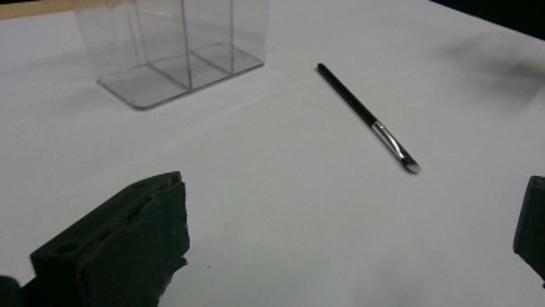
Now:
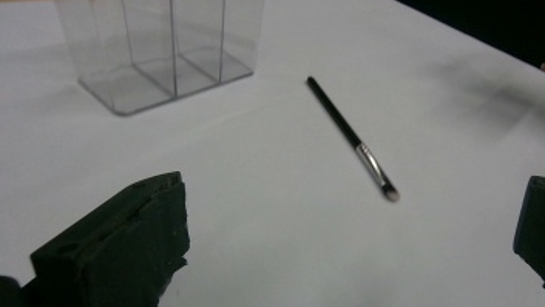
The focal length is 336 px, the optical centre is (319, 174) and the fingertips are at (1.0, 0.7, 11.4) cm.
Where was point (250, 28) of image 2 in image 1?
[258, 24]
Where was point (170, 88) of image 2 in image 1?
[185, 82]
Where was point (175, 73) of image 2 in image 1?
[189, 68]
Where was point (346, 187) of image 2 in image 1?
[365, 162]
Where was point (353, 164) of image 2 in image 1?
[369, 141]
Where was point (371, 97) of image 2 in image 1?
[382, 80]
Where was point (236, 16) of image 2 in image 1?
[244, 14]
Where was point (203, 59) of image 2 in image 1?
[214, 54]
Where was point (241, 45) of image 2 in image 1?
[250, 40]
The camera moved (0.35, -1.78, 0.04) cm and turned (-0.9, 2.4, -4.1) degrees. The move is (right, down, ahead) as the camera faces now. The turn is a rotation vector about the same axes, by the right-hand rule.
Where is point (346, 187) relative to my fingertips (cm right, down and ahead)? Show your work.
Match in image 1: (365, 162)
Lens distortion: small
Corrected for the turn = (365, 162) rotated by (0.9, -2.4, 4.1) degrees = (352, 160)
Parallax in y = 160 − 187 = -27 px
Pixels from centre = 160 − 174 = -14 px
Depth = (focal length × move down − pixels from centre × move ahead) ÷ parallax = (336 × (-1.78) − (-14) × 0.04) ÷ (-27) = (-598.08 − (-0.56)) ÷ (-27) = -597.52 ÷ (-27) = 22.1 cm
Right of the camera = (x − centre x) × depth ÷ focal length = (346 − 319) × 22.1 ÷ 336 = 1.8 cm
Down from the camera = (y − centre y) × depth ÷ focal length = (187 − 174) × 22.1 ÷ 336 = 0.9 cm
From the fingertips = (right, down, depth) − fingertips = (1.8, 0.9, 22.1) − (1.0, 0.7, 11.4) = (0.8, 0.2, 10.7) cm
Between the fingers? no
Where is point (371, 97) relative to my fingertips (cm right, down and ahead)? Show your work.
Match in image 1: (382, 80)
Lens distortion: small
Corrected for the turn = (382, 80) rotated by (0.9, -2.4, 4.1) degrees = (374, 79)
Parallax in y = 79 − 97 = -18 px
Pixels from centre = 79 − 174 = -95 px
Depth = (focal length × move down − pixels from centre × move ahead) ÷ parallax = (336 × (-1.78) − (-95) × 0.04) ÷ (-18) = (-598.08 − (-3.8)) ÷ (-18) = -594.28 ÷ (-18) = 33.0 cm
Right of the camera = (x − centre x) × depth ÷ focal length = (371 − 319) × 33.0 ÷ 336 = 5.1 cm
Down from the camera = (y − centre y) × depth ÷ focal length = (97 − 174) × 33.0 ÷ 336 = -7.6 cm
From the fingertips = (right, down, depth) − fingertips = (5.1, -7.6, 33.0) − (1.0, 0.7, 11.4) = (4.1, -8.3, 21.6) cm
Between the fingers? no
